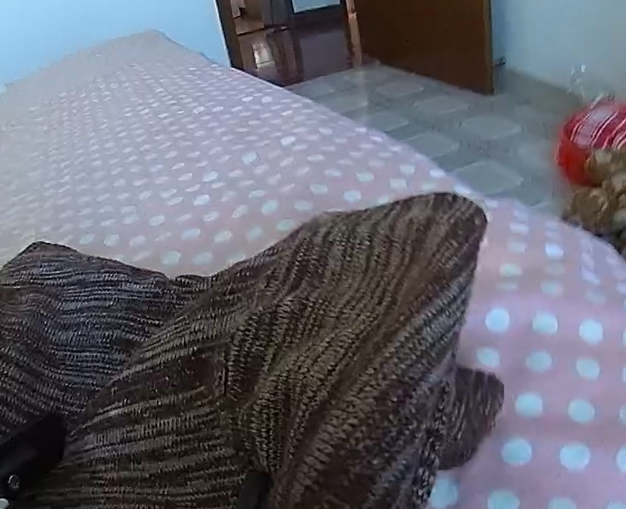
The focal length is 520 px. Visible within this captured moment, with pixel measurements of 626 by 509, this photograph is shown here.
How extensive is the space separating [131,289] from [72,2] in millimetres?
2035

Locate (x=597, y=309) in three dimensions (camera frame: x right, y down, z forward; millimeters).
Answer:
(111, 17, 178)

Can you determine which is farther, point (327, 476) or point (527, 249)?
point (527, 249)

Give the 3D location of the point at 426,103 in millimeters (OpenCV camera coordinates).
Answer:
(454, -627, 2007)

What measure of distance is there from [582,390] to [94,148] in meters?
0.42

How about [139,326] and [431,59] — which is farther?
[431,59]

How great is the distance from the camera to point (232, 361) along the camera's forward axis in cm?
14.5

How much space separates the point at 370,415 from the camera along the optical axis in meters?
0.09

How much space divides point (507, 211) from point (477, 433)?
0.14m

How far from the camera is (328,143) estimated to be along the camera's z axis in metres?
0.34

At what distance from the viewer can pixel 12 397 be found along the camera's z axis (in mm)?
152

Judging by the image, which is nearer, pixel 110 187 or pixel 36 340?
pixel 36 340

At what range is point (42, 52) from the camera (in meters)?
1.74

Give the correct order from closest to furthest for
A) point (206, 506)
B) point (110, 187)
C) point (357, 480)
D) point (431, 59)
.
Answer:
point (357, 480) < point (206, 506) < point (110, 187) < point (431, 59)

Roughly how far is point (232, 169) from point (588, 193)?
1131mm

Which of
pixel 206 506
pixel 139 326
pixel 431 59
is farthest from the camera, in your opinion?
pixel 431 59

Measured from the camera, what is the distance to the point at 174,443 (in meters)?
0.13

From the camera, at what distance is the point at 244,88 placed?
19.51 inches

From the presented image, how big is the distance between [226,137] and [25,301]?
22.5 centimetres

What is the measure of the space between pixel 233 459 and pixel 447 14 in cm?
219.9

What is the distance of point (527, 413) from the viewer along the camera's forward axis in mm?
145

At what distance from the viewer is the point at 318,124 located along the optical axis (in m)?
0.37

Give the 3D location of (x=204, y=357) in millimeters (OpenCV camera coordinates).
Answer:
(-33, 31, 152)
